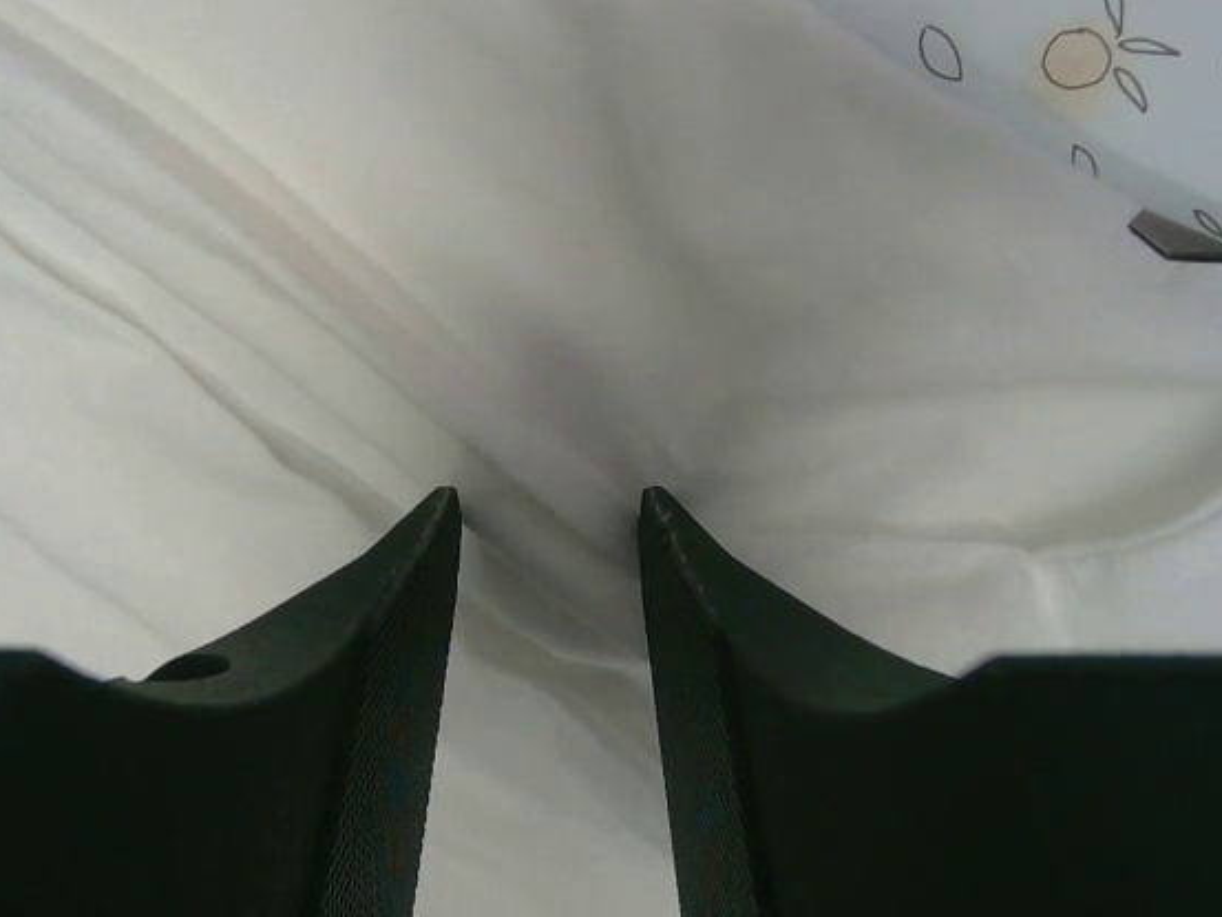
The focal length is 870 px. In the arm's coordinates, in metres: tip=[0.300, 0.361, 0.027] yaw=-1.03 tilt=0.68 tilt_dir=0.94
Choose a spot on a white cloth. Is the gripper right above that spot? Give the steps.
White cloth: at (301, 193)
Going straight down, the gripper lands at: (564, 487)
Gap right in the image ≈ -0.050 m
Gap up in the image ≈ 0.052 m
Image right, in the arm's axes = (cos(yaw), sin(yaw)) = (cos(-1.03), sin(-1.03)) = (0.515, -0.857)
Image up, in the arm's axes = (-sin(yaw), cos(yaw)) = (0.857, 0.515)
Move = gap right × image right + gap up × image up = -0.050 × (0.515, -0.857) + 0.052 × (0.857, 0.515) = (0.019, 0.070) m
New position = tip + move = (0.300, 0.361) + (0.019, 0.070) = (0.319, 0.431) m
Length of the move = √(0.019² + 0.070²) = 0.073 m
Lined up (within 0.02 m)? 0.073 ≥ 0.02, so no
